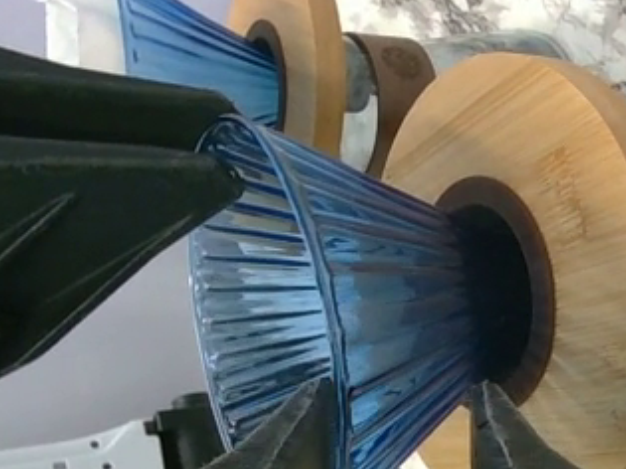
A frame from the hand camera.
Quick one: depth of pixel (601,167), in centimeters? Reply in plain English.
The distance between the lens and pixel (601,167) is 15 centimeters.

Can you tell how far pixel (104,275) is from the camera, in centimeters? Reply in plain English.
Pixel (104,275) sits 20 centimeters from the camera.

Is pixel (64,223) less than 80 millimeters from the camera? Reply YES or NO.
NO.

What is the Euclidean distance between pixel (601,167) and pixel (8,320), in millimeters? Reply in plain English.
The direct distance between pixel (601,167) and pixel (8,320) works out to 148 millimeters.

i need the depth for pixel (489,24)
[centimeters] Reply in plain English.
The depth of pixel (489,24) is 43 centimeters.

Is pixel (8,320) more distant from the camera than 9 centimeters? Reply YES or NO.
YES.

